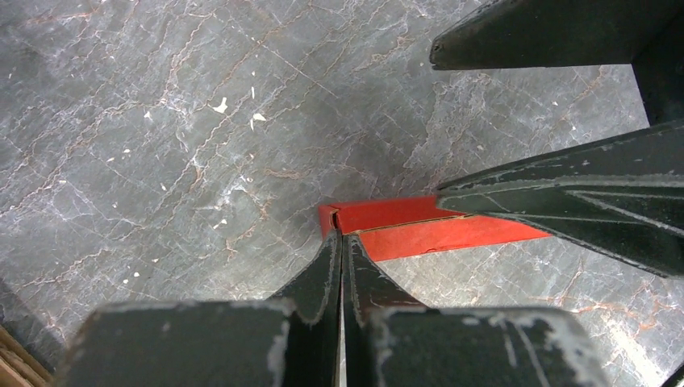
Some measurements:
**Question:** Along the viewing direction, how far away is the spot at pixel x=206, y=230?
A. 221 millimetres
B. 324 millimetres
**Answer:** A.

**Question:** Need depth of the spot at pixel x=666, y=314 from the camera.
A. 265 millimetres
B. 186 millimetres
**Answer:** A.

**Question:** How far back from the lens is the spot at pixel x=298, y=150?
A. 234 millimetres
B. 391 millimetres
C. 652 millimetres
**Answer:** A.

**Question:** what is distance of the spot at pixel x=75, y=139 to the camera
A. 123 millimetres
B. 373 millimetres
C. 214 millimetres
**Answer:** C.

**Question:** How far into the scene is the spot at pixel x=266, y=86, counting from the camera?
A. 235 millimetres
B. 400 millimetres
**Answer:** A.

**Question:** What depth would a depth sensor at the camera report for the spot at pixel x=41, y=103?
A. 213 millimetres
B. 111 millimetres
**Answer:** A.

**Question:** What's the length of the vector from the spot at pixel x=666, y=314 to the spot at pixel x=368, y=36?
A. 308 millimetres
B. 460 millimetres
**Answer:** A.

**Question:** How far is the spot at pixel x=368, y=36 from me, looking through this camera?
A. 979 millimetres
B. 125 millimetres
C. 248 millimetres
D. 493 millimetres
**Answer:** C.

